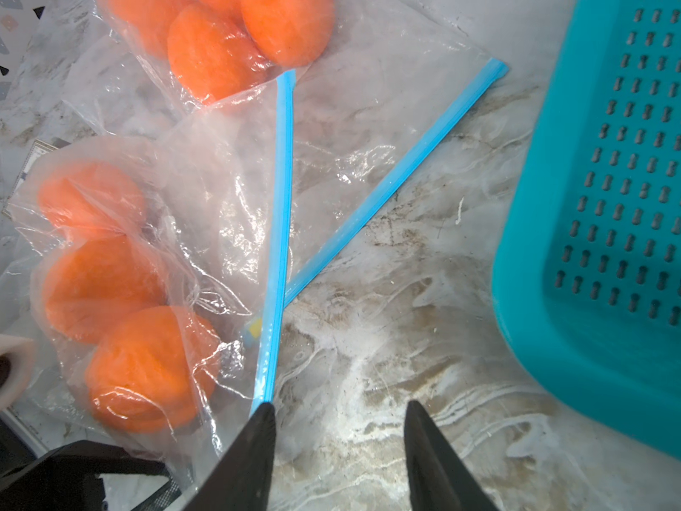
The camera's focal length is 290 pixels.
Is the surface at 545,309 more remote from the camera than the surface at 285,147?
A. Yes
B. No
B.
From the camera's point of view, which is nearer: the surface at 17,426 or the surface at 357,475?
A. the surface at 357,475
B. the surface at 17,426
A.
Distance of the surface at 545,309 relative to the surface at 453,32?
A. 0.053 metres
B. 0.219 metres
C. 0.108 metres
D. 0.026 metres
B.
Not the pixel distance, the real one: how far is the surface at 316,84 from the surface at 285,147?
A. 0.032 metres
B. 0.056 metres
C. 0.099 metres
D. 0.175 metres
C.
